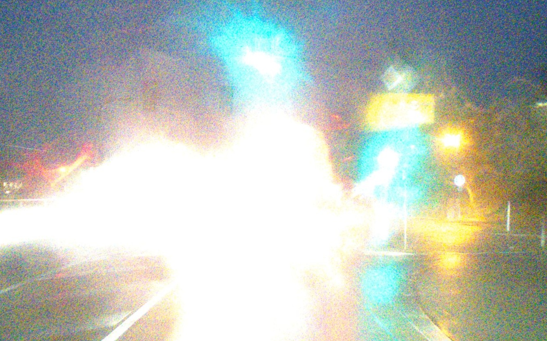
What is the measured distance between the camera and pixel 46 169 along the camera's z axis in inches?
1800

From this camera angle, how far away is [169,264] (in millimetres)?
15220

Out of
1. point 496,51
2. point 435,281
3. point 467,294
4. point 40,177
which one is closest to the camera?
point 467,294

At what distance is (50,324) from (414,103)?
1657cm

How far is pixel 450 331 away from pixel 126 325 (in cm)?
370

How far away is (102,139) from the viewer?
34290 mm

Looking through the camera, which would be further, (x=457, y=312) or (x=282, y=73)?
(x=282, y=73)

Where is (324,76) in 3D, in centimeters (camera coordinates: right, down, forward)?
(166, -286, 2292)

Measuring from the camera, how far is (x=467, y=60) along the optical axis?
22373 millimetres

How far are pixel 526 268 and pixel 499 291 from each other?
397 centimetres

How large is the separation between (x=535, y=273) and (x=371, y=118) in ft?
31.9

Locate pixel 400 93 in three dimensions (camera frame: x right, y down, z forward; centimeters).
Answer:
(406, -236, 2283)

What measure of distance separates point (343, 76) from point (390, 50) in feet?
5.59

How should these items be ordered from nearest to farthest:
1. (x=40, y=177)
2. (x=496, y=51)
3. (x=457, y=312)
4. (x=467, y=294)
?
1. (x=457, y=312)
2. (x=467, y=294)
3. (x=496, y=51)
4. (x=40, y=177)

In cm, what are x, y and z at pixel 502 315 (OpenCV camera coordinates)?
(295, 179, 905)

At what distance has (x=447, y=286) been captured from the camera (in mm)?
11909

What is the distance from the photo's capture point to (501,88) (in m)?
22.2

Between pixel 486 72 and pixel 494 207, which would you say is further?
pixel 494 207

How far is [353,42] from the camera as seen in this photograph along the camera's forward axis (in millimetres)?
22753

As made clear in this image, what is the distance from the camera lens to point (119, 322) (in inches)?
328

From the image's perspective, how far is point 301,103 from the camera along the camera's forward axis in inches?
909

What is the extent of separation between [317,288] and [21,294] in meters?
4.78

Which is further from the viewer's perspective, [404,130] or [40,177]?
[40,177]
